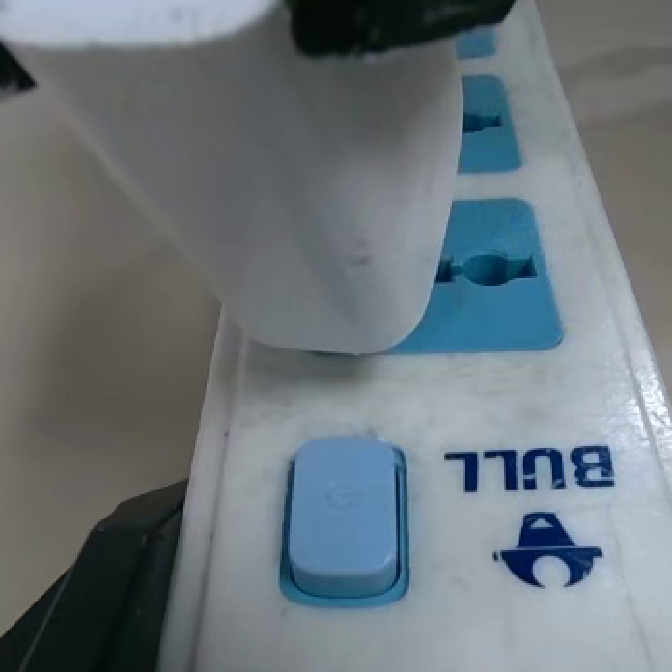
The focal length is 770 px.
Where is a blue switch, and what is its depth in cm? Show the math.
Location: (342, 560)
Edge pixels: (286, 521), (404, 521)
Size in the image = 404 - 286 = 118 px
Actual size: about 1.2 cm
Depth = focal length * actual size / size in the image = 770 * 1.2 / 118 = 7.8 cm
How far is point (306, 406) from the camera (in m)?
0.090
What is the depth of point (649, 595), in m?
0.073
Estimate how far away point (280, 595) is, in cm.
7.4
